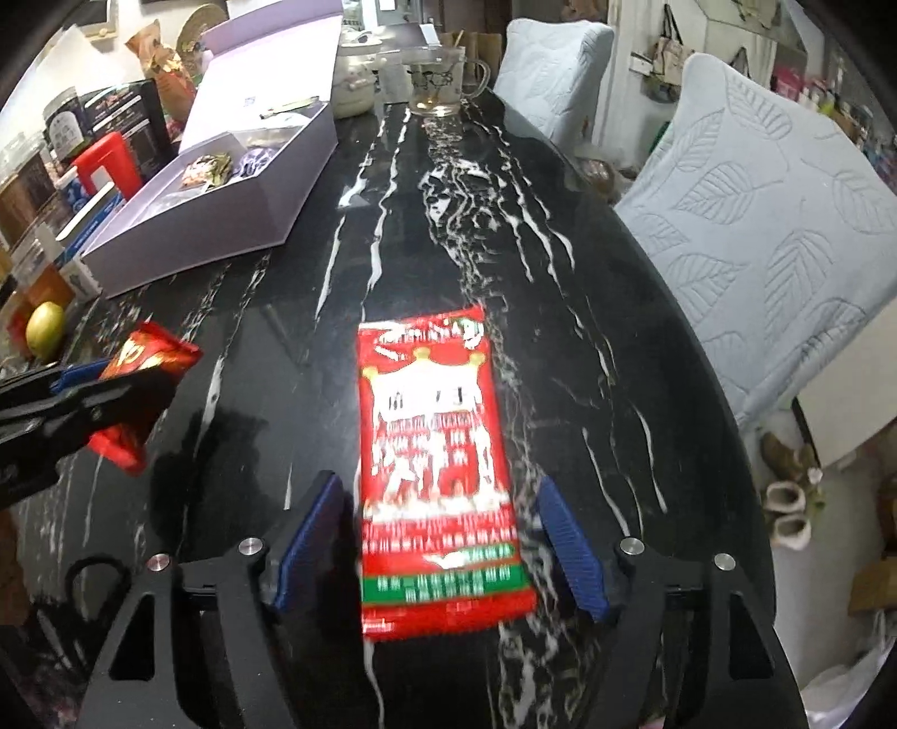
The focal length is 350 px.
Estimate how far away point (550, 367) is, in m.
0.151
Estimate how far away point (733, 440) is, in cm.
12.6
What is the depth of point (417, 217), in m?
0.219
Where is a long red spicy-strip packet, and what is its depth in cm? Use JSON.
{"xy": [438, 465], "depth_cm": 11.8}
